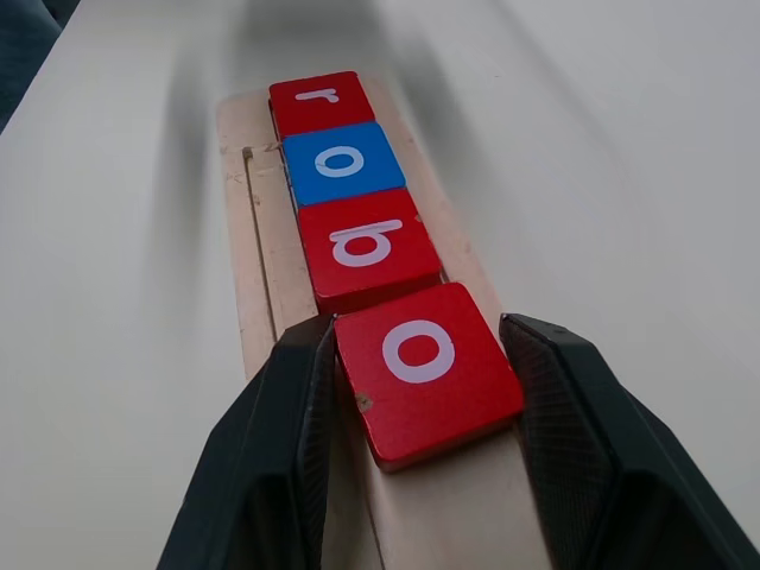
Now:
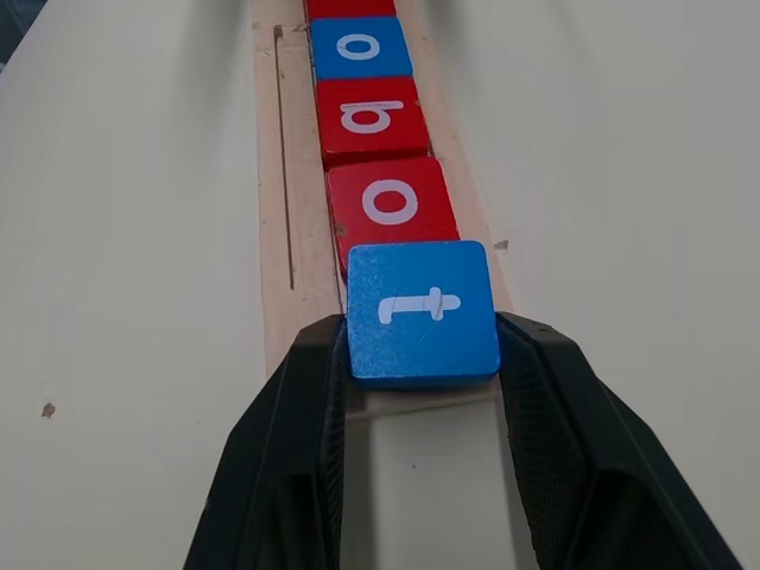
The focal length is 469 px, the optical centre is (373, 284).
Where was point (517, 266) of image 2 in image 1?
hidden
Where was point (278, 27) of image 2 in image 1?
[247, 150]
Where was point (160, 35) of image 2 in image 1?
[120, 171]
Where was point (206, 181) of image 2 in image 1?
[187, 340]
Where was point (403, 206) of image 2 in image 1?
[430, 355]
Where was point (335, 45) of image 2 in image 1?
[313, 163]
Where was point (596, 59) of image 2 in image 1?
[589, 129]
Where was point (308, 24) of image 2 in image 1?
[280, 142]
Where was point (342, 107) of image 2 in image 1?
[332, 236]
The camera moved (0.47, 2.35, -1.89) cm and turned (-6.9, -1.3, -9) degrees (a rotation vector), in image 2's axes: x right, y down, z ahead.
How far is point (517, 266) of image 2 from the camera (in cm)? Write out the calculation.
Match in image 1: hidden, so can't triangulate
Depth ≈ 12.5 cm
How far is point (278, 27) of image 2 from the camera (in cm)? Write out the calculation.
Match in image 1: (247, 150)
Lens distortion: small
Without the rotation = (247, 150) rotated by (6.9, 1.3, 9) degrees = (281, 69)
Shift in y = 69 − 27 = 42 px
Pixels from centre = 69 − 284 = -215 px
Depth = (focal length × move down − pixels from centre × move ahead) / shift = (469 × 2.35 − (-215) × (-1.89)) / 42 = (1102.15 − 406.35) / 42 = 695.8 / 42 = 16.6 cm
